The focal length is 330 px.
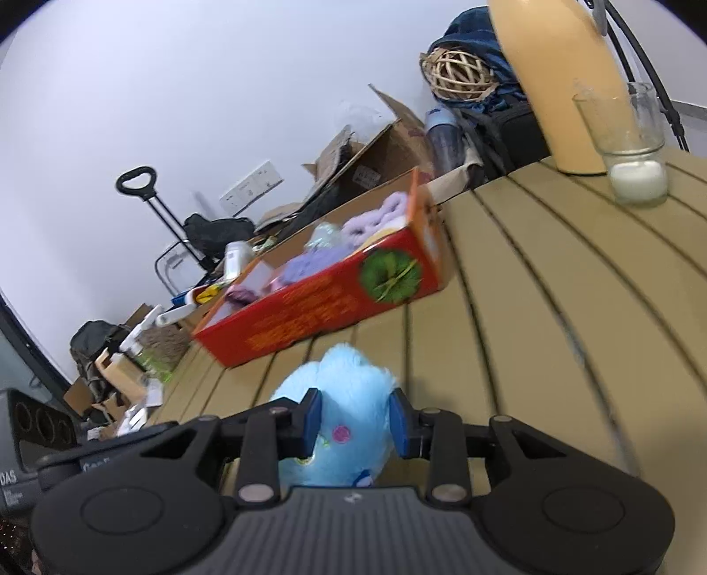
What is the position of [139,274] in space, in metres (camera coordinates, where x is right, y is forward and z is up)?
(-1.025, 1.308, 0.213)

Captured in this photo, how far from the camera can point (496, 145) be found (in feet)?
1.31

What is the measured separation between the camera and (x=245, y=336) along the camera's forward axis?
1.248 ft

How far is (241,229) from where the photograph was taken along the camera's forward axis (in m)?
0.94

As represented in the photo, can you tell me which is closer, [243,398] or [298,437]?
[298,437]

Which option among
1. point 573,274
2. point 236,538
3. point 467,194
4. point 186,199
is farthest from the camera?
point 186,199

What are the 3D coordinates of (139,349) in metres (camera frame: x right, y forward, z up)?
(-0.453, 0.581, -0.062)

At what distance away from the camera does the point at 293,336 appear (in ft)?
1.19

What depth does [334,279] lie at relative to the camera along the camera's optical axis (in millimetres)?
301

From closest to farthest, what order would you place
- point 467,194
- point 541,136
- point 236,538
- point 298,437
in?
point 236,538 < point 298,437 < point 467,194 < point 541,136

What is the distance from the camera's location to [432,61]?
0.65m

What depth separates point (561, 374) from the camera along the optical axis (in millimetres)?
158

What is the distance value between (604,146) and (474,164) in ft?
0.93

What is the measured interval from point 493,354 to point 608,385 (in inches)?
3.19

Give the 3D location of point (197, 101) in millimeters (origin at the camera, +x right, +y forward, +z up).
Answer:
(-548, 858, 756)

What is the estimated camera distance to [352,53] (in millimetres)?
746

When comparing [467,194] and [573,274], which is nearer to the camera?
[573,274]

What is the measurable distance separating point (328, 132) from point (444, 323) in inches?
35.34

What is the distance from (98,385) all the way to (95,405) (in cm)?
9.8

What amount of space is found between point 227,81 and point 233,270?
77.0cm

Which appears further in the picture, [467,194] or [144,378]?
[144,378]

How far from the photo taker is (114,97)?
812 mm

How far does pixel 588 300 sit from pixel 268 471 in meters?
0.21
